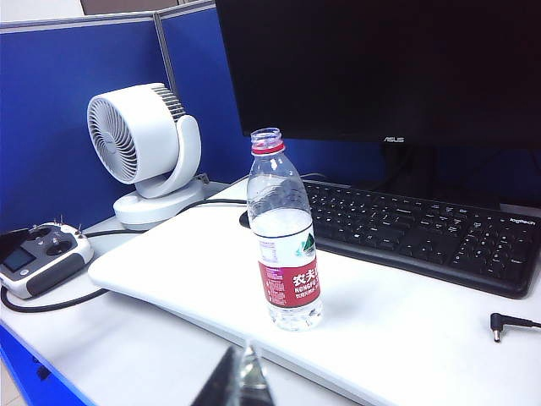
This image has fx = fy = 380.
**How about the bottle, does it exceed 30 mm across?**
yes

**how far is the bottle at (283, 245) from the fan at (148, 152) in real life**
509 mm

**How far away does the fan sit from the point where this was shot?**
785 mm

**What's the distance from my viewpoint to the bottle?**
375 mm

